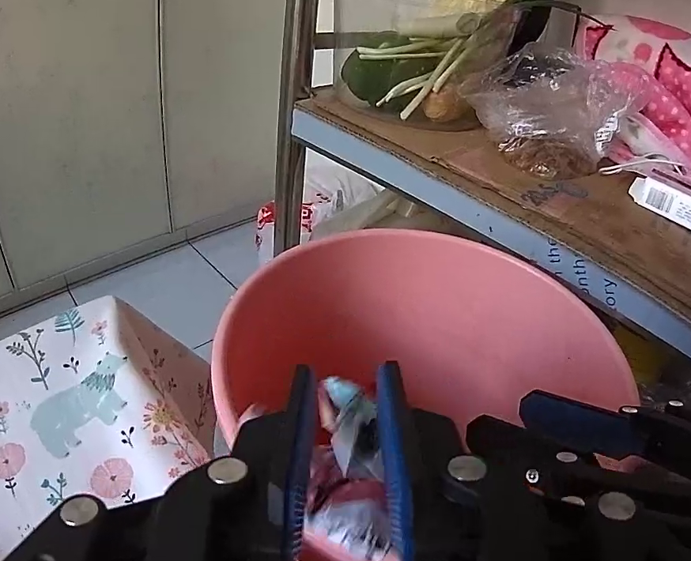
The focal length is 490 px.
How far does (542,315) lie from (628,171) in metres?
0.275

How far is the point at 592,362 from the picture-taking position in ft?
0.877

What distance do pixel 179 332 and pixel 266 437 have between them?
91.2 cm

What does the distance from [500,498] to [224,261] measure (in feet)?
3.652

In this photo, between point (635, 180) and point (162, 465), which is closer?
point (162, 465)

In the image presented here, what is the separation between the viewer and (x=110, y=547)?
0.067 m

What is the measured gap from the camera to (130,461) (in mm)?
208

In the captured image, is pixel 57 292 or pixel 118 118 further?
pixel 57 292

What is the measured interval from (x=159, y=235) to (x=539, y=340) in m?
0.972

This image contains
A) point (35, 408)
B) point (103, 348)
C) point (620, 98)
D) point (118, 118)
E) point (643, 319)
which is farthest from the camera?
point (118, 118)

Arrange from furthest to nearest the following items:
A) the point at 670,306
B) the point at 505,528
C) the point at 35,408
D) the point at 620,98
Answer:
the point at 620,98, the point at 670,306, the point at 35,408, the point at 505,528

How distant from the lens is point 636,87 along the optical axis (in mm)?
413

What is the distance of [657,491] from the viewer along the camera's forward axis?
9.9 cm

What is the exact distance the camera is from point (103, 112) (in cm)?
83.1

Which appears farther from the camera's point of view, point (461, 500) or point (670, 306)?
point (670, 306)

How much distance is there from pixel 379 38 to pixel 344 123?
10.1cm

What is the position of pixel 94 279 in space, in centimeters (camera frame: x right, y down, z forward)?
(-58.0, 0.3, 102.5)

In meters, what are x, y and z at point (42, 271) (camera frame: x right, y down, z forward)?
(-0.652, -0.012, 0.905)

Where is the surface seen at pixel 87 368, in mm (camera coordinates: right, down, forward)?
(-144, 51, 243)

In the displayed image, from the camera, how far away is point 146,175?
3.208 feet

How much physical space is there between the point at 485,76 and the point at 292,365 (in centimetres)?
35.5

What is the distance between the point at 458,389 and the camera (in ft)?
1.223

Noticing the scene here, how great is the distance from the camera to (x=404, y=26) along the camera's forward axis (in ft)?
1.464
